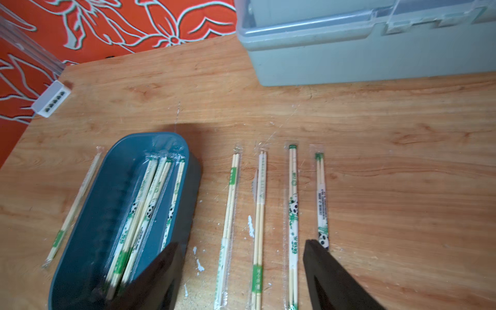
Q: Figure out if the end effector must move up or down in its own image frame to point at the blue storage box @ <81, 270>.
A: down
Q: how far is the blue storage box @ <81, 270> in front of gripper along the direction its pointing
Measure in metres.
A: 0.091
Q: The blue storage box @ <81, 270> — left of the gripper or not?
A: Yep
